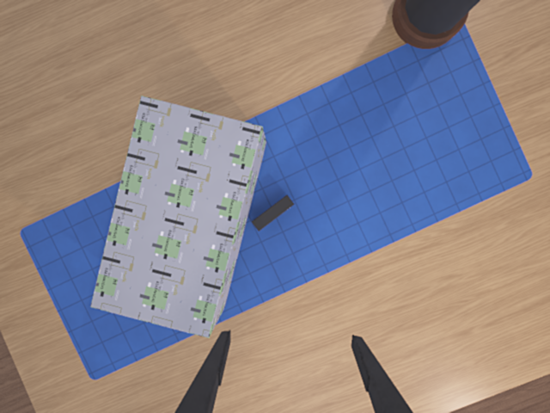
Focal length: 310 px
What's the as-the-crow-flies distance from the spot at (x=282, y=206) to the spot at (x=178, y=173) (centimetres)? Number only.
13.8
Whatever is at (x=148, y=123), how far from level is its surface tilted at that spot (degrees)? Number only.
0
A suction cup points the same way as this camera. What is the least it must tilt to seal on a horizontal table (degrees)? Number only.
2
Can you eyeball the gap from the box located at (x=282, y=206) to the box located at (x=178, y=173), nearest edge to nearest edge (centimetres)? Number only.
0.8
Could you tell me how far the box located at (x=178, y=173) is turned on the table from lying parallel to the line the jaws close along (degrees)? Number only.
78
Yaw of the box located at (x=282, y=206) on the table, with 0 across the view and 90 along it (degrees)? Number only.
37
